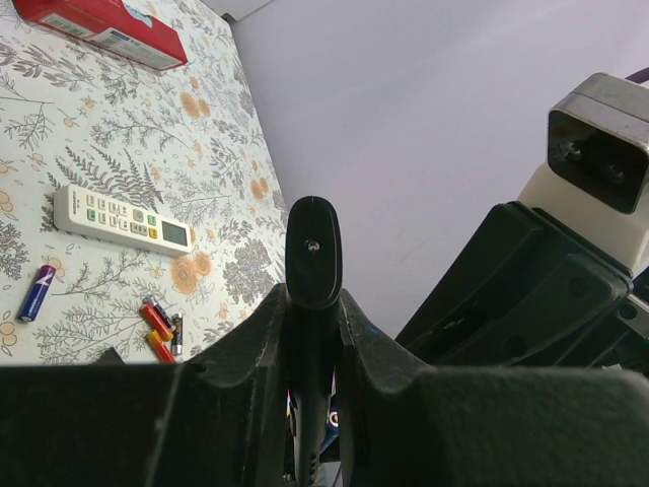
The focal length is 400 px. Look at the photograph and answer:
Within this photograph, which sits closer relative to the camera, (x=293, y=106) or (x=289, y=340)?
(x=289, y=340)

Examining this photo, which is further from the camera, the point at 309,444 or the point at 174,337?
the point at 174,337

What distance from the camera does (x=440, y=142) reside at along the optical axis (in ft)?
2.46

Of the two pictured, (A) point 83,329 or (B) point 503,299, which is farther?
(A) point 83,329

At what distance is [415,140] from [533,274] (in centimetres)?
63.7

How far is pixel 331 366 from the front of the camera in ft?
0.37

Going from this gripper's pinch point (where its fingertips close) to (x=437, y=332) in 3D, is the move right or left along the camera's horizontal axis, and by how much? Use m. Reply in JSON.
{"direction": "right", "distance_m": 0.054}

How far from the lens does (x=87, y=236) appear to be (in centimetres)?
34.5

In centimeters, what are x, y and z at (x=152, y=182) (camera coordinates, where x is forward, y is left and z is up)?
(44.6, 18.5, 7.3)

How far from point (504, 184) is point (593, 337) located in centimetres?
62.2

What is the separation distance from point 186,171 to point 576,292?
0.47m

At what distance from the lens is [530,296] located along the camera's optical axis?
161 mm

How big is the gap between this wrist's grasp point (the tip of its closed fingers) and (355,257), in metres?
0.68

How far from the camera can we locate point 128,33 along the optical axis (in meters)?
0.41

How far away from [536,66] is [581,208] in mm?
655

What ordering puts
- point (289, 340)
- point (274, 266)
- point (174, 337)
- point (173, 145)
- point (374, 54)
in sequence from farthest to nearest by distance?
point (374, 54), point (274, 266), point (173, 145), point (174, 337), point (289, 340)

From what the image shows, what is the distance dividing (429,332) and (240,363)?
11.6 centimetres

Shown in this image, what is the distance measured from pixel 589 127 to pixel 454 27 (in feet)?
2.29

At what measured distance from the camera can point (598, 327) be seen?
161mm

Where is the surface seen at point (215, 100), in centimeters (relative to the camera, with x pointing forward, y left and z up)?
(64.9, 16.6, 23.9)

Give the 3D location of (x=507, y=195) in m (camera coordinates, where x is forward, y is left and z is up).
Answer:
(0.722, -0.349, 0.095)

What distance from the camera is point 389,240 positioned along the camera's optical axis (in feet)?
2.62

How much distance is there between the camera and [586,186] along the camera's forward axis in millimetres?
166

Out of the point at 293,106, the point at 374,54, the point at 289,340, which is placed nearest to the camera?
the point at 289,340

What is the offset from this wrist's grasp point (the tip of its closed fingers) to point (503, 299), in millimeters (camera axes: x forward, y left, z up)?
(27, -85, -5)

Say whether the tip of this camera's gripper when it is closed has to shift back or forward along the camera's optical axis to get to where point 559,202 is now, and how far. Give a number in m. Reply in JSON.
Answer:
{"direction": "forward", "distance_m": 0.028}

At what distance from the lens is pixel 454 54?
28.67 inches
